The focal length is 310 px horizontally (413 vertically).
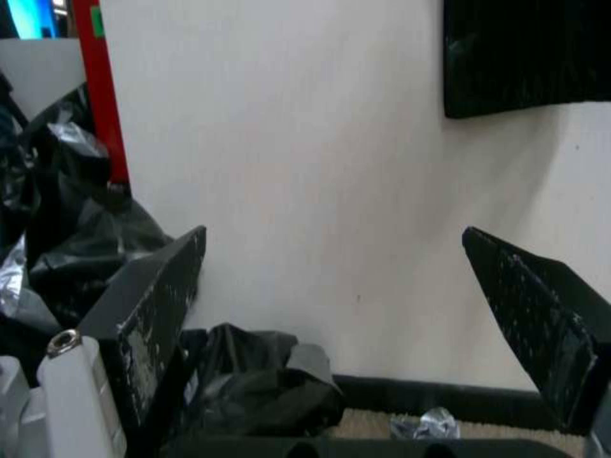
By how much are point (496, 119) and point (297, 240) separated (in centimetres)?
29.8

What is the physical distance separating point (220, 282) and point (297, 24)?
12.65 inches

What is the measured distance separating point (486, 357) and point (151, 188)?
1.879 ft

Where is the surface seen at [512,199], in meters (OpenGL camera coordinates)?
(0.282, 0.031, -0.429)

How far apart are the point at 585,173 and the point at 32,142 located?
94.8cm

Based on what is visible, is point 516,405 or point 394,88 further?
point 516,405

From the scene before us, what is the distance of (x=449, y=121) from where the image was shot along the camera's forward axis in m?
0.412

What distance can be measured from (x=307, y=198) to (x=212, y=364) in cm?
21.7

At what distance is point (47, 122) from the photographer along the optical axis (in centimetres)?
59.6

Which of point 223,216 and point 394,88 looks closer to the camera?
point 394,88

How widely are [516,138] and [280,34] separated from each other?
326mm

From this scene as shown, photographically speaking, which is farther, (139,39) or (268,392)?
(139,39)

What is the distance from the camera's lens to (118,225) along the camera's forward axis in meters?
0.409

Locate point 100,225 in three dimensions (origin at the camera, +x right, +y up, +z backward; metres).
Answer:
(-0.266, 0.004, -0.395)

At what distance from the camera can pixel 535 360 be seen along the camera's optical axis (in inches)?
3.49

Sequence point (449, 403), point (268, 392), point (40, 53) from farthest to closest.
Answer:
point (40, 53) > point (449, 403) > point (268, 392)

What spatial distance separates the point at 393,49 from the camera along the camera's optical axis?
39.8 cm

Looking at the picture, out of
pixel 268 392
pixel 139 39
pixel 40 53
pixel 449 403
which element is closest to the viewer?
pixel 268 392

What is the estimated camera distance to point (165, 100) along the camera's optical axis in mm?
453

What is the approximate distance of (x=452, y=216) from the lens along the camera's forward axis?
0.445 meters

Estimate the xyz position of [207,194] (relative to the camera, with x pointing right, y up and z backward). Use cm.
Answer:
(-15.6, 4.1, -48.3)

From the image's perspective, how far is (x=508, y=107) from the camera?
0.386m

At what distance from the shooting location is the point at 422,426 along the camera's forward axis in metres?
0.516
